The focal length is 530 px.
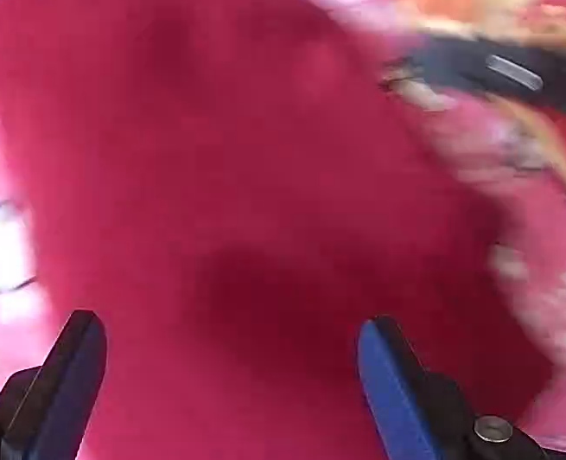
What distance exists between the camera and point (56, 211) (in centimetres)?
22.1

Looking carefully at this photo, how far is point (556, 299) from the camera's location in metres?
0.337

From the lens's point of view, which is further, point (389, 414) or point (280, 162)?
point (280, 162)

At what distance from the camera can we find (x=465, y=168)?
34.9cm

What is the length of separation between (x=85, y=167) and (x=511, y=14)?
1.501 feet

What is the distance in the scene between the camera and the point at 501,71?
140 mm

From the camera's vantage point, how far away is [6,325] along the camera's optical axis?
20.9 centimetres

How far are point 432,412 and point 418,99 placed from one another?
11.30 inches

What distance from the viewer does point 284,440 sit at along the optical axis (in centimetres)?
20.3

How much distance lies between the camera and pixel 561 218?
1.243ft

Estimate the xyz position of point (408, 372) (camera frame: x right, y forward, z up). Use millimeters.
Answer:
(24, 98, -27)

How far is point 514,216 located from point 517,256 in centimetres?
3.2

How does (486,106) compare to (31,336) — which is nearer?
(31,336)

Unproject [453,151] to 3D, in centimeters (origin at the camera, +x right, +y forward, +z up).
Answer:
(11.5, 34.3, 5.1)

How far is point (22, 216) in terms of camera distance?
220mm

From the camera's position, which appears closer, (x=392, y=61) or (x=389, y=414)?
(x=389, y=414)

